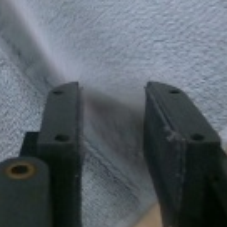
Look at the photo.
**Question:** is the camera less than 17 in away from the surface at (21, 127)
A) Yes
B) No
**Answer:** A

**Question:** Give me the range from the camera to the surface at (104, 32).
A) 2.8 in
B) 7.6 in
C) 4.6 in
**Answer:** B

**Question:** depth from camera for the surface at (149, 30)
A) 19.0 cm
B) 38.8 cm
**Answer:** A

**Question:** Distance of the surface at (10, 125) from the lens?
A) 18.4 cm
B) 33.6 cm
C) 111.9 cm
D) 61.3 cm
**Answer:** A

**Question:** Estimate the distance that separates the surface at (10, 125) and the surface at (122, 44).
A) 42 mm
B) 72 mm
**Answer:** B

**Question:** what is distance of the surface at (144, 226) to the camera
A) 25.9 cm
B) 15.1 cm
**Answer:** B

